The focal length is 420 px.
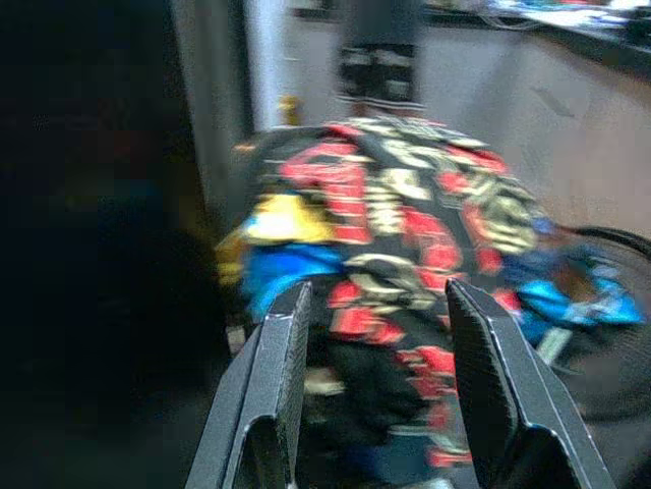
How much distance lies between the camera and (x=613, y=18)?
44.10 inches

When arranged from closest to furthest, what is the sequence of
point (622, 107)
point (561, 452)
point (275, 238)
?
point (561, 452) → point (275, 238) → point (622, 107)

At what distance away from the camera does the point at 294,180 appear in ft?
1.350

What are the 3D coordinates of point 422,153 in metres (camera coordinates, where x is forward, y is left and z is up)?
(0.385, -0.086, 0.084)

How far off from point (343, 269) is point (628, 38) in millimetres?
1008

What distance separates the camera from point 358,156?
0.383m

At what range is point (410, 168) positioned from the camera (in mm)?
360

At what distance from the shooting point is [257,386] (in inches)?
2.86

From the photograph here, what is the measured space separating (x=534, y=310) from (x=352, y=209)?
0.181 meters

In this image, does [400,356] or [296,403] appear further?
[400,356]

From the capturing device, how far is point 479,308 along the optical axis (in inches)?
3.60

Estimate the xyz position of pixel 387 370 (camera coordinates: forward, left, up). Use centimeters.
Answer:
(30.0, -4.1, -9.1)

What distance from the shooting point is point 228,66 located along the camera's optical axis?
1.040 meters

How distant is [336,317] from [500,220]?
174 millimetres

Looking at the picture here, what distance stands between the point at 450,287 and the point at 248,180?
547mm

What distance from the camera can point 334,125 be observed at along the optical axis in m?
0.436

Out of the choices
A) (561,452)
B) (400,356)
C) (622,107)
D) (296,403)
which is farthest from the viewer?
(622,107)

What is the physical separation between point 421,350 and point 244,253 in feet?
0.679

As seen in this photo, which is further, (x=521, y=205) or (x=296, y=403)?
(x=521, y=205)

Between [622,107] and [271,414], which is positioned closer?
[271,414]

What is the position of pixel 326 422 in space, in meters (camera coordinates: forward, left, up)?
(0.343, 0.003, -0.146)

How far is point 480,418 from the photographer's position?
0.267ft

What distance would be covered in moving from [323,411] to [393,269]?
0.132 metres
